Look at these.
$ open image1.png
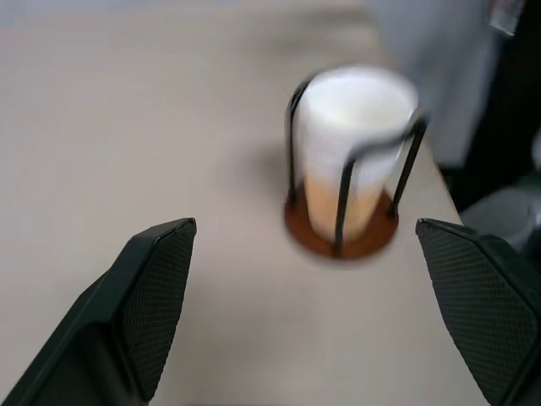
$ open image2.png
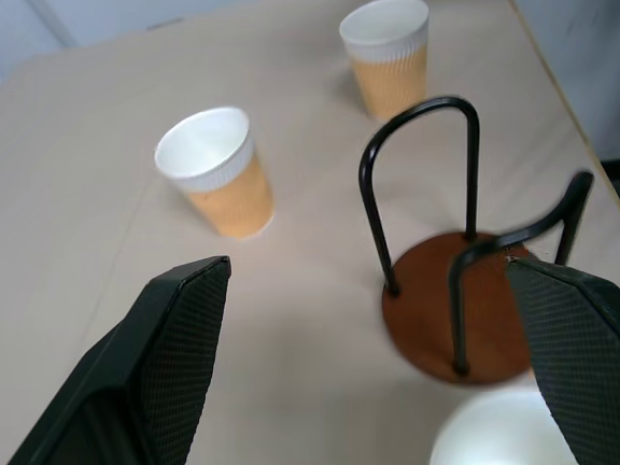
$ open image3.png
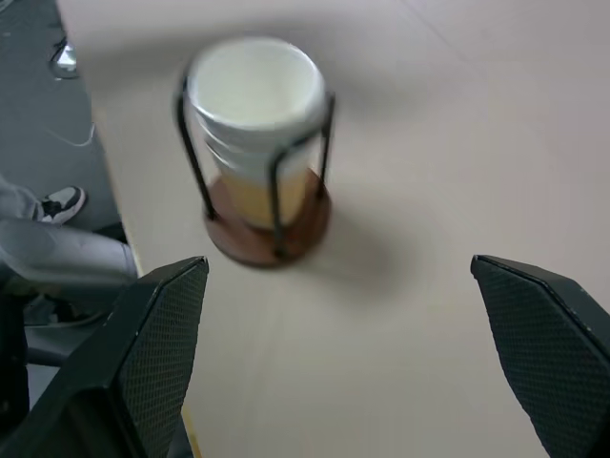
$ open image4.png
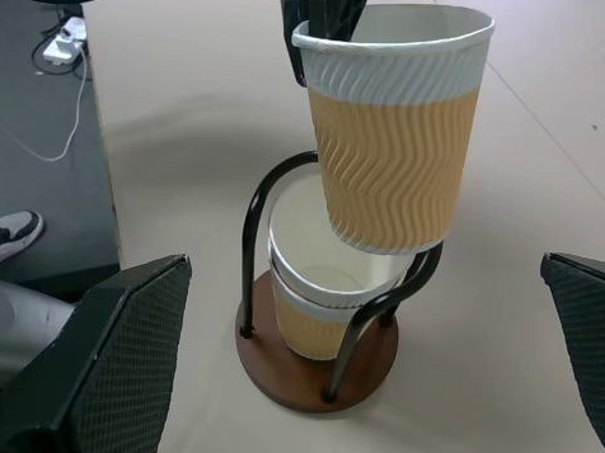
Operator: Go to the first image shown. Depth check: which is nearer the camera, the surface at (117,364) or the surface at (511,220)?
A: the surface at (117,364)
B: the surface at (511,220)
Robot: A
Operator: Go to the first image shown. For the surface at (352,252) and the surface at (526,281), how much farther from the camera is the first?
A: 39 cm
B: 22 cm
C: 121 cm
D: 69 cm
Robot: B
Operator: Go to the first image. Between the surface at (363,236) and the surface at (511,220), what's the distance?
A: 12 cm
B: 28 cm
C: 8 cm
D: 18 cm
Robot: B
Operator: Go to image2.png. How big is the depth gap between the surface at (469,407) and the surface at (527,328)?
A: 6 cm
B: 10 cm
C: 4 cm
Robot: A
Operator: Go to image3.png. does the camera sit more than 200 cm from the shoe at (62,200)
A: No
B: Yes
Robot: A
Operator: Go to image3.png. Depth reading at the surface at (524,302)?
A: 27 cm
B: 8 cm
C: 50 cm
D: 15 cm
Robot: B
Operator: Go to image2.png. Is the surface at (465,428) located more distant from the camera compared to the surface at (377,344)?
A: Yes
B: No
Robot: B
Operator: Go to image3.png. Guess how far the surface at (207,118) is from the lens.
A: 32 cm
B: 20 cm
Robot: B
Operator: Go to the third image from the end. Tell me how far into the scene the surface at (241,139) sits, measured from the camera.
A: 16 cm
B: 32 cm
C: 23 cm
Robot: B
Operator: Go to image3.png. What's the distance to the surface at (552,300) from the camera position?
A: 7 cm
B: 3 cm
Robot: A
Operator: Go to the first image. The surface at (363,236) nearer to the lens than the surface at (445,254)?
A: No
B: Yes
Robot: A
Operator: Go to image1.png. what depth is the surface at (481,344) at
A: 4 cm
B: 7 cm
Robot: B
